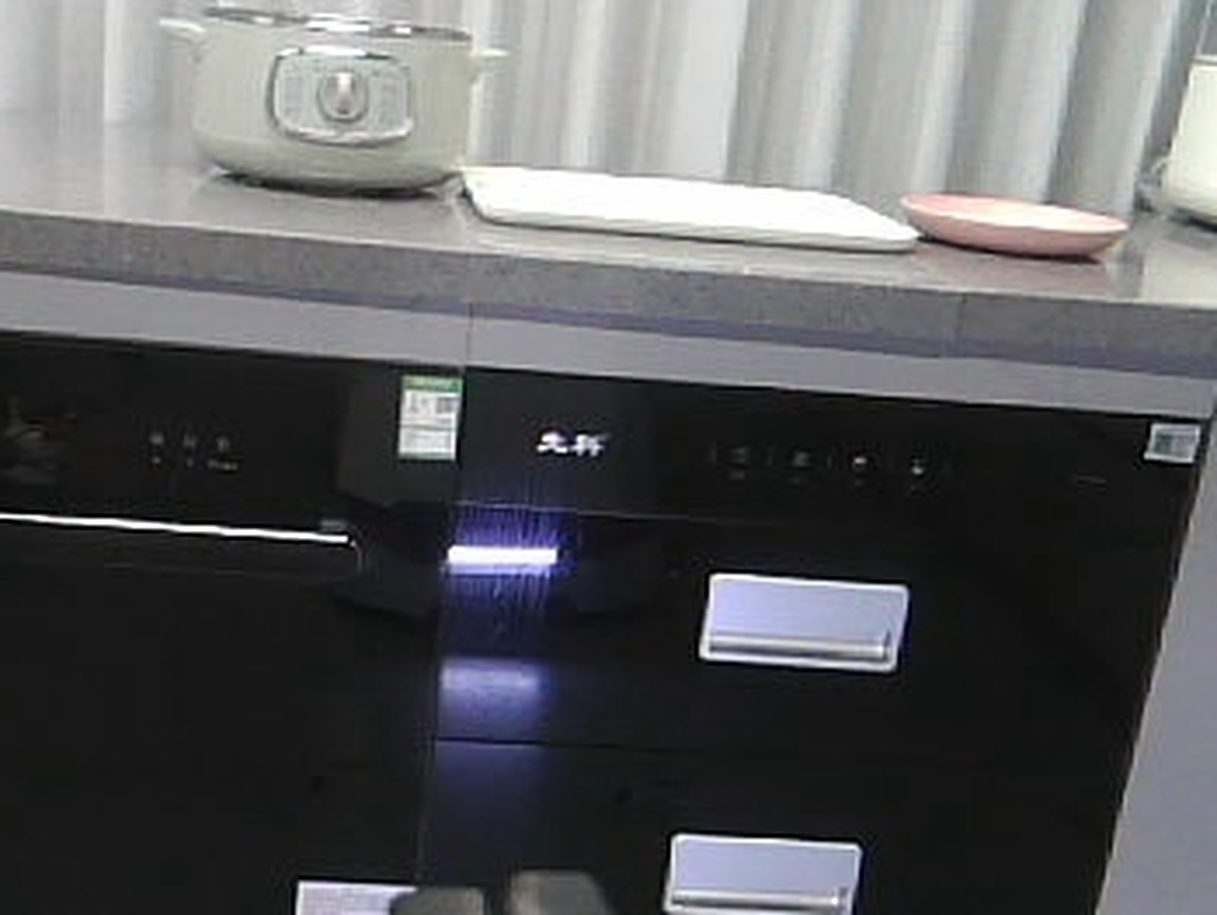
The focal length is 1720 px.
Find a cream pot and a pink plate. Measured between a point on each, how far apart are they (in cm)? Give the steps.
Cream pot: pixel (307, 99), depth: about 138.8 cm
Pink plate: pixel (982, 220), depth: about 148.6 cm
Gap in the image plane: about 57.4 cm
Depth gap = 148.6 - 138.8 = 9.8 cm
Straight-line distance = sqrt(gap in the image plane^2 + depth gap^2) = sqrt(57.4^2 + 9.8^2) = 58.2 cm
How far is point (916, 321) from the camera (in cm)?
128.6
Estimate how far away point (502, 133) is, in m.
1.88
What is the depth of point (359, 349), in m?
1.28
